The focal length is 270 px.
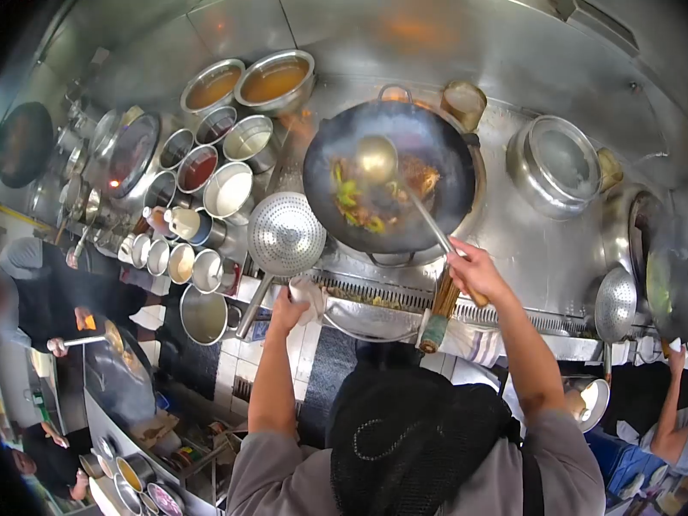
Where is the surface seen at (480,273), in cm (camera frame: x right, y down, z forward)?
(24.9, 2.9, 44.0)

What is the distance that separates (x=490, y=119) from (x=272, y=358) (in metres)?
1.077

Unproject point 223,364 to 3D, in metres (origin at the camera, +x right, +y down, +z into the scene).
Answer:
(-0.812, 0.708, 1.540)

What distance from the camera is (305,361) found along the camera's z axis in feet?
4.816

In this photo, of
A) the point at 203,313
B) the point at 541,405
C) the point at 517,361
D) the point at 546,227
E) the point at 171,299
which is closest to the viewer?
the point at 541,405

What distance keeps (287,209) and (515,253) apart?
0.743 metres

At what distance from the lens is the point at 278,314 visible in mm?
598

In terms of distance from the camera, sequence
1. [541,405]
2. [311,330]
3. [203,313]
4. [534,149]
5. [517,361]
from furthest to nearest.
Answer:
[311,330], [203,313], [534,149], [517,361], [541,405]

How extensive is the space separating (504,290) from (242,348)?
1.594 metres

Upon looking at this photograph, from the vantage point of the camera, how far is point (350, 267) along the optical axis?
0.787 meters

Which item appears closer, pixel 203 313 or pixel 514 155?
pixel 514 155

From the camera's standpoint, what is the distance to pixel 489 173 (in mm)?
790

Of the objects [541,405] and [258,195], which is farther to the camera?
[258,195]

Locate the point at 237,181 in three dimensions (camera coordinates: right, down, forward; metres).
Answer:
(-0.355, -0.250, 0.799)

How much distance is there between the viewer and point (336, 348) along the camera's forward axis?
4.683ft

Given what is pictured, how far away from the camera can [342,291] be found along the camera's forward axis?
2.539 feet

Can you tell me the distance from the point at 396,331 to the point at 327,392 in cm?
97.3

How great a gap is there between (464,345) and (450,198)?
0.390 metres

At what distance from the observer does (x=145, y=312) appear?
180.3 cm

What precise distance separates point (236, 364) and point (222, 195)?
121.4 cm

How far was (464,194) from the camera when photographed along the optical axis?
0.627 meters

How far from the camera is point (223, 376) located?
4.963ft
